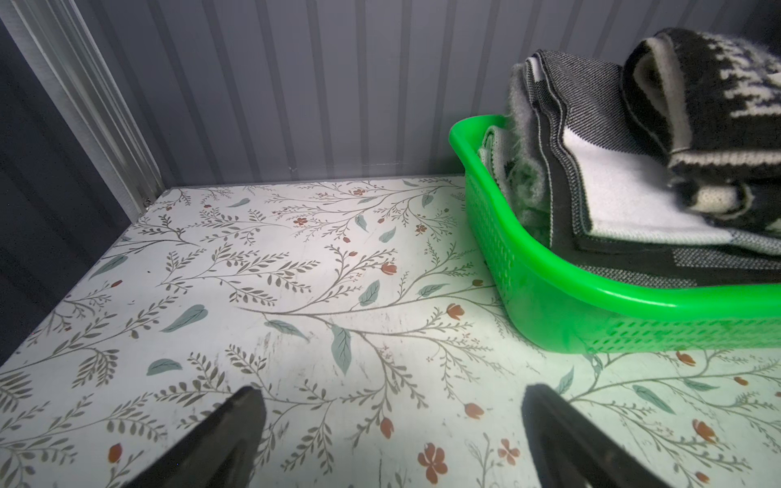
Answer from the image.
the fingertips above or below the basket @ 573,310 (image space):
below
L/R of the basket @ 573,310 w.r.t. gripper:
right
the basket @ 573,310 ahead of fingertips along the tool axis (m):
0.06
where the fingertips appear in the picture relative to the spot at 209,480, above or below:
above
